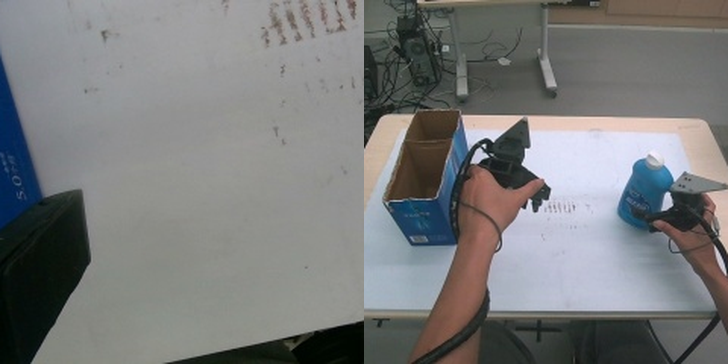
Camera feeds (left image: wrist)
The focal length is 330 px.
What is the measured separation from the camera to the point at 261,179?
24.8 cm

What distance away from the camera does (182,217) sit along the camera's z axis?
25.4 centimetres

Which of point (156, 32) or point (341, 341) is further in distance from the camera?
point (341, 341)

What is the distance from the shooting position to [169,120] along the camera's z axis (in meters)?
0.25

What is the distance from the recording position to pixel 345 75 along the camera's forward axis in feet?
0.78

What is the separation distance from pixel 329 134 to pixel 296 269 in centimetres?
10.7

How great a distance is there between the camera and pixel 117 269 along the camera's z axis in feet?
0.85

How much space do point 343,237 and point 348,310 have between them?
6.0 cm

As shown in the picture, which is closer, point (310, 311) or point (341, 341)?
point (310, 311)

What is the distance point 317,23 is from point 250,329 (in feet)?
0.79

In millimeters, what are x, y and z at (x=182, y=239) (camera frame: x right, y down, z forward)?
(1, 44, 255)

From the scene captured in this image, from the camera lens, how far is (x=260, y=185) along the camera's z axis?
24.8 cm

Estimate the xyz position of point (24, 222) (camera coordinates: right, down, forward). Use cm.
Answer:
(-3.7, 1.0, 8.1)

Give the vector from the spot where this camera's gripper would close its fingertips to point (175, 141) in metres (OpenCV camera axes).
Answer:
(-0.021, -0.038, 0.135)

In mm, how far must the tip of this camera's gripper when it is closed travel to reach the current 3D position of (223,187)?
138

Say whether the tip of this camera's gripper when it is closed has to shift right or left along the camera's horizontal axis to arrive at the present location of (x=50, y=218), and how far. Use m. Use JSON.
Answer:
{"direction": "left", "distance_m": 0.048}

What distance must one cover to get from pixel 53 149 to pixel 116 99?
0.06 metres

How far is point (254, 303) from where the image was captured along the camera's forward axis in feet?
0.84

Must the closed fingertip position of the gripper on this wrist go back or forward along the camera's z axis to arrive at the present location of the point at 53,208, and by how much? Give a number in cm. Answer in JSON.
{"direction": "back", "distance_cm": 2.6}

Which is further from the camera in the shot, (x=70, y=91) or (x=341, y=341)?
(x=341, y=341)

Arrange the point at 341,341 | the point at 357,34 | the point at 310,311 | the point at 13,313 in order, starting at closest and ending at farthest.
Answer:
the point at 13,313, the point at 357,34, the point at 310,311, the point at 341,341

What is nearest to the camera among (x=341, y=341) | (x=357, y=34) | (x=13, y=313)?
(x=13, y=313)

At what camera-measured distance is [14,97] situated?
9.87 inches

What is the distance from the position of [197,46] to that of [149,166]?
0.10m

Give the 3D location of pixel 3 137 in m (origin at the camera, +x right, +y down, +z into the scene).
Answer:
(-0.118, -0.030, 0.224)

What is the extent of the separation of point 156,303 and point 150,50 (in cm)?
19.4

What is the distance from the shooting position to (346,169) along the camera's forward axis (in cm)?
24.3
